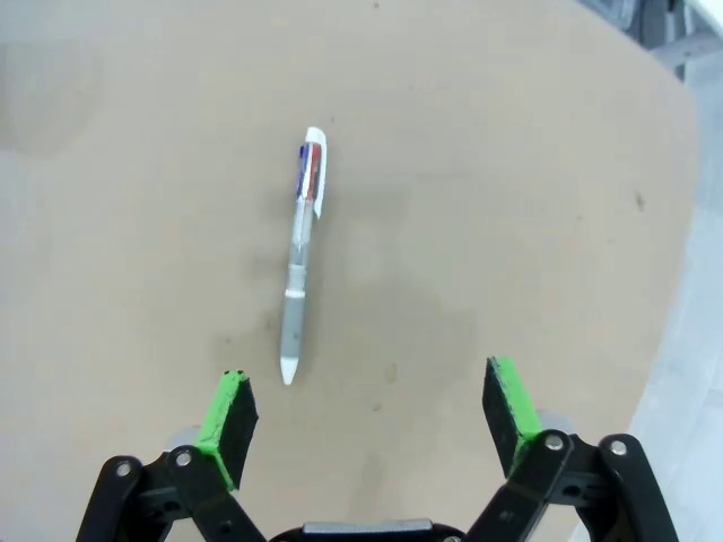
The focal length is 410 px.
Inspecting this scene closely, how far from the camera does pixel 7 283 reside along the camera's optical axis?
0.20 m

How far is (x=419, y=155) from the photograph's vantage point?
23.4 cm

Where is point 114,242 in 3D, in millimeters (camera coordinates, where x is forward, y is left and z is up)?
(210, 146, 22)

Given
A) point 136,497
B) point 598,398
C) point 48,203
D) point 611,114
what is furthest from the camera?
point 598,398

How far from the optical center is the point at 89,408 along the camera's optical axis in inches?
8.49

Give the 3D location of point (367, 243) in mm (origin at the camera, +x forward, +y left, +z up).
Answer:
(234, -3, 20)

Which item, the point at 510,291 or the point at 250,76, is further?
the point at 510,291

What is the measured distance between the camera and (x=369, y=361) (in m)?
0.24

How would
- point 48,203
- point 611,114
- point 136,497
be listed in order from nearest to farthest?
1. point 136,497
2. point 48,203
3. point 611,114

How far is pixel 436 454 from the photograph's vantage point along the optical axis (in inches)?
10.05

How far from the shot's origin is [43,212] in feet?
0.66

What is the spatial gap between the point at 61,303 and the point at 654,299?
432 mm

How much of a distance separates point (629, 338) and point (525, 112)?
0.19 m

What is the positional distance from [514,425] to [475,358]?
0.15m

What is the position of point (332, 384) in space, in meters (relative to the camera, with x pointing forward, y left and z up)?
(0.239, 0.018, -0.063)

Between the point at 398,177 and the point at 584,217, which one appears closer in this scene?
the point at 398,177

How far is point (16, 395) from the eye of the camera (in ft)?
0.67

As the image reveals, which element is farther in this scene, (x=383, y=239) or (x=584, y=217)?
(x=584, y=217)

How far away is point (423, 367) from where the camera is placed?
0.25m

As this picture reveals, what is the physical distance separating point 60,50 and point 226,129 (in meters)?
0.14

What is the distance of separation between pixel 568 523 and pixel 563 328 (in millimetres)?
193

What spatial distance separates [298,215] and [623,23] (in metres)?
1.66

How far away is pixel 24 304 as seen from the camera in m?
0.20
